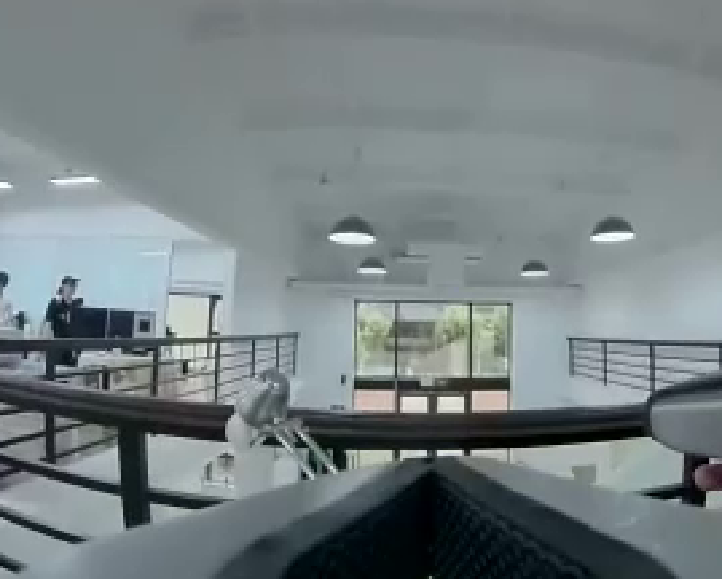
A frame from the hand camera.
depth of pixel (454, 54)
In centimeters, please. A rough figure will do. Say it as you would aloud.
three hundred twenty-eight centimetres
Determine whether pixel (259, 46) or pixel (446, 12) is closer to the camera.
pixel (446, 12)
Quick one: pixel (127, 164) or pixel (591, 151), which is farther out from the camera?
pixel (591, 151)
